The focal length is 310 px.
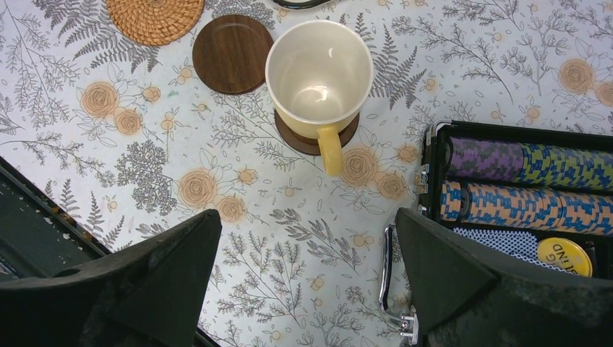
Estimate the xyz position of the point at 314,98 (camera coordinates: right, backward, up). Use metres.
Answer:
(0.005, -0.336, 0.084)

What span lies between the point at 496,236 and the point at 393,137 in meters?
0.14

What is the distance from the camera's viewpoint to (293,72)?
0.927ft

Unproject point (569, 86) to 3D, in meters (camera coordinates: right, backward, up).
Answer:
(0.289, -0.343, 0.101)

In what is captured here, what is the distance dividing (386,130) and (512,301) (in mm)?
287

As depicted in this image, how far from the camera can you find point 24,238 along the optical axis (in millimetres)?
326

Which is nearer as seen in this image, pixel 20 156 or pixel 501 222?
pixel 501 222

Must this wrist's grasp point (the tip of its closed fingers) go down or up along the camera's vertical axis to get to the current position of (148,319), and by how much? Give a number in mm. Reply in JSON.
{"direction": "down", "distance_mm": 20}

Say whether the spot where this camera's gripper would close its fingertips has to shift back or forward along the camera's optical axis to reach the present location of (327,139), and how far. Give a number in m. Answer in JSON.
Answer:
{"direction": "forward", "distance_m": 0.088}

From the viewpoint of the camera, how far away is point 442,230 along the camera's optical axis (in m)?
0.11

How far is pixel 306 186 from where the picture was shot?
333 mm

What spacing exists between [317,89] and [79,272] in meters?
0.29

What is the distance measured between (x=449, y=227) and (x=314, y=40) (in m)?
0.21

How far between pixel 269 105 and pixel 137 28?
0.17 m

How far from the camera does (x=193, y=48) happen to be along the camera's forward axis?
0.34 m

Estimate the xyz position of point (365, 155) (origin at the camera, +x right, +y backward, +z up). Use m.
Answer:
(0.060, -0.336, 0.023)

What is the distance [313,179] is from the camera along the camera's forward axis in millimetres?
334

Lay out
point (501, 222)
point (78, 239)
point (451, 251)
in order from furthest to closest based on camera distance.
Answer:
point (78, 239)
point (501, 222)
point (451, 251)

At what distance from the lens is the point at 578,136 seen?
0.992 feet

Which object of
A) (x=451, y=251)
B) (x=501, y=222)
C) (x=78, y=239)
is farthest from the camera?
(x=78, y=239)

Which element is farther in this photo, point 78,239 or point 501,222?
point 78,239

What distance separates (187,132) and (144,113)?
52 millimetres

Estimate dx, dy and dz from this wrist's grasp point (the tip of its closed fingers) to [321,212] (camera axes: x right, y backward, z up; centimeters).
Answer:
(1.3, -18.2, -1.9)

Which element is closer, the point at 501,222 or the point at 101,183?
the point at 501,222

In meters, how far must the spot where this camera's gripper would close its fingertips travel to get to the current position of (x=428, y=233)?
0.06

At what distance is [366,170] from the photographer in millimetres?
335

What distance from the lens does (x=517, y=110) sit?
341 mm
